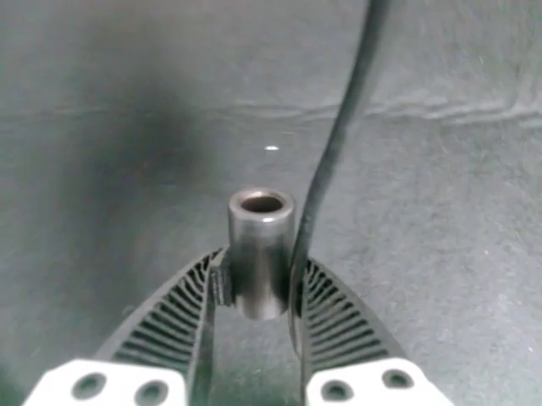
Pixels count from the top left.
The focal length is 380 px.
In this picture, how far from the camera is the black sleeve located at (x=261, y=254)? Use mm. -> 113 mm from the camera.
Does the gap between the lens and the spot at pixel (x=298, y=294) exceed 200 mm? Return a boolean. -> false
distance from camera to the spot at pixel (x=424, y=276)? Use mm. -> About 226 mm from the camera.
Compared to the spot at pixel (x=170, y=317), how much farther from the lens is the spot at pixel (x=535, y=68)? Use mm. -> Just about 121 mm.
